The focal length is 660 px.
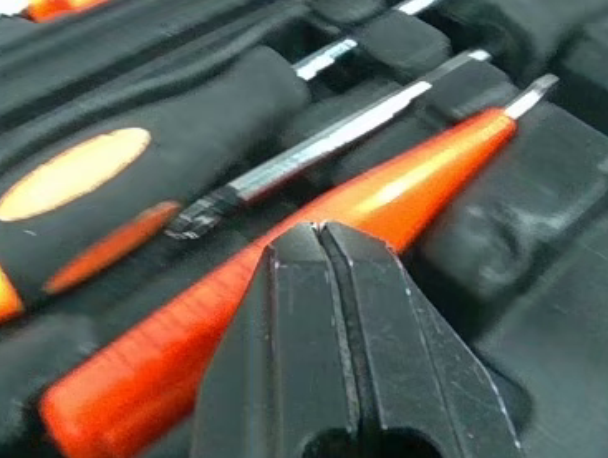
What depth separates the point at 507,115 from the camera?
0.134 meters

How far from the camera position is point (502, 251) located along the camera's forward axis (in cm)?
11.6

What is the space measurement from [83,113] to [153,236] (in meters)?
0.030

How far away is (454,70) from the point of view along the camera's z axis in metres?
0.144

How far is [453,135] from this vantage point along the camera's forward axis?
13.0 centimetres

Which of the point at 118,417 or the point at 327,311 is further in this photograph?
the point at 118,417

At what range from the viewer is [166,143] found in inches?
4.69

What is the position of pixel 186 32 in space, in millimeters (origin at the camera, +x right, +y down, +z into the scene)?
(-25, -42, 138)

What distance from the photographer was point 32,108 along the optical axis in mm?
121

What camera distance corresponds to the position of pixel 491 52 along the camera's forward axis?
0.155m

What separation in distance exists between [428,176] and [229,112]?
0.040 meters

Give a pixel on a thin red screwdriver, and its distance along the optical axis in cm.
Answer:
(126,385), 9.0 cm

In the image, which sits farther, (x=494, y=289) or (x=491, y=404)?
(x=494, y=289)

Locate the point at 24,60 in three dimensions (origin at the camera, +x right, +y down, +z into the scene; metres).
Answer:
(-0.056, -0.034, 0.126)

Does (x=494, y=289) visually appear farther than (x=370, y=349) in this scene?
Yes

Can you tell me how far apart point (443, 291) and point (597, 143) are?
0.046m

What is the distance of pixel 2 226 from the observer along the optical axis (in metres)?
0.105

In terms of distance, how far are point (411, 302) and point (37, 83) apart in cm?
8.8
